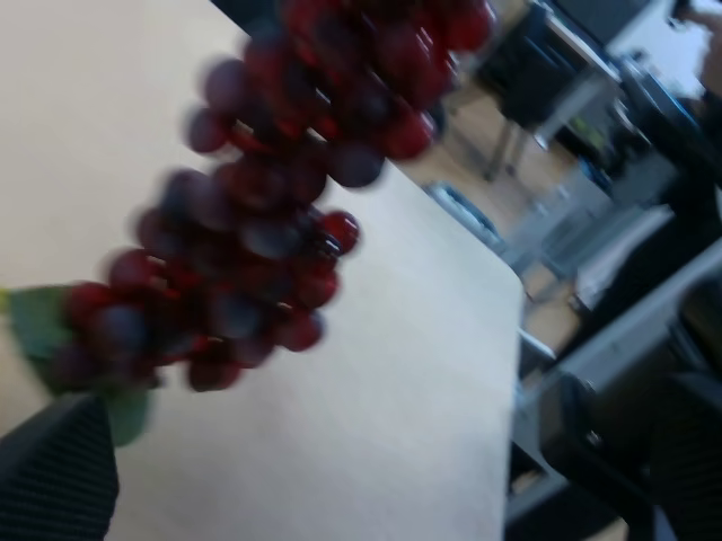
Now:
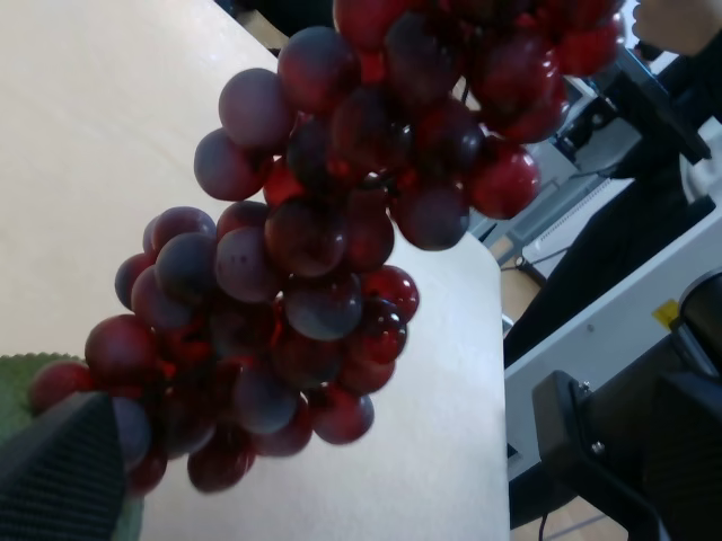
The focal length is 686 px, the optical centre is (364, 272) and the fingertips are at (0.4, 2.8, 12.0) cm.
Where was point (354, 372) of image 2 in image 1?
[304, 291]
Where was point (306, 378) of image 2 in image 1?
[263, 292]
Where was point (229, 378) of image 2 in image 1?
[207, 294]
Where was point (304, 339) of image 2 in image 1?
[258, 260]
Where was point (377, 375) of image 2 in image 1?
[322, 292]
